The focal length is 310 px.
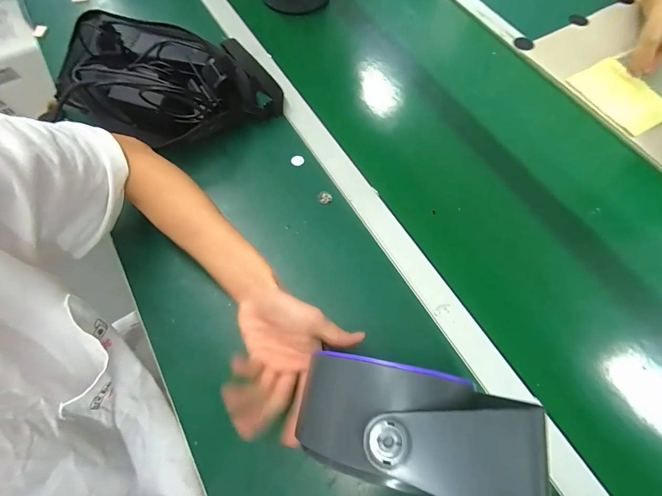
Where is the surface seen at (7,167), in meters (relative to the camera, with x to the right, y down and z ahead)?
(-0.247, -0.061, 0.236)

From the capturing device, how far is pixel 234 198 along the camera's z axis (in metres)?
0.425

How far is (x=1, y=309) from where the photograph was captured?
238 millimetres

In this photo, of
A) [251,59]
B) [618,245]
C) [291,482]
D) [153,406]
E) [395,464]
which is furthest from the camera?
[251,59]

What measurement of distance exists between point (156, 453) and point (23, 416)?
0.197 m

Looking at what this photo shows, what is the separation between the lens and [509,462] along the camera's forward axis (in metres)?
0.189

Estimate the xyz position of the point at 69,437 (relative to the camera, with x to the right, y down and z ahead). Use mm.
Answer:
(-208, 151, 246)

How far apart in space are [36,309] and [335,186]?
34.3 cm

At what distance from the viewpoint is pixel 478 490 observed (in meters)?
0.183

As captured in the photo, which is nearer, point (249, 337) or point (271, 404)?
point (271, 404)

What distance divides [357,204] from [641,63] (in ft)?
1.787

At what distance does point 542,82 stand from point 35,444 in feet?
2.651

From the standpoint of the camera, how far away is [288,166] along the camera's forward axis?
1.501ft

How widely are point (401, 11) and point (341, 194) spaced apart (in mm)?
635

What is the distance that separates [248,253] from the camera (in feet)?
1.042

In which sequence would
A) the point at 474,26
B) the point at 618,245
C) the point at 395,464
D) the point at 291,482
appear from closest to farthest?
the point at 395,464 < the point at 291,482 < the point at 618,245 < the point at 474,26

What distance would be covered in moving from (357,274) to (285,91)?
326mm

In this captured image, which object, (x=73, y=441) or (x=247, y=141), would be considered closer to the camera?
(x=73, y=441)

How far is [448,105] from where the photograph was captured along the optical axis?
545mm

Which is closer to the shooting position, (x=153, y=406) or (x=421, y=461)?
(x=421, y=461)

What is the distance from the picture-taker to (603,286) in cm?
41.2

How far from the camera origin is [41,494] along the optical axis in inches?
9.08

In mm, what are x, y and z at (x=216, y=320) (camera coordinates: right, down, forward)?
(-135, 85, 363)
